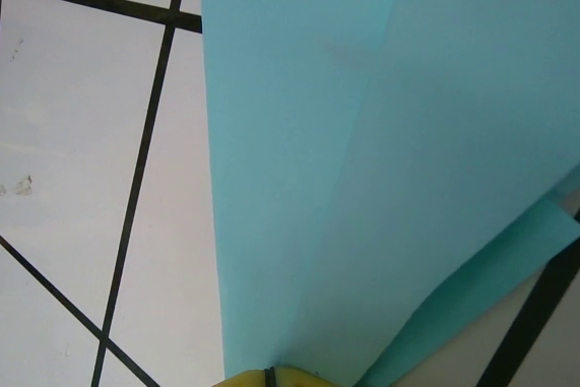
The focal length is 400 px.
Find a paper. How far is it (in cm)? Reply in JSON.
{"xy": [367, 179], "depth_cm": 7.2}
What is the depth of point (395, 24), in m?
0.066
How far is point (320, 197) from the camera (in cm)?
7.9
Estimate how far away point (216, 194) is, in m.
0.099
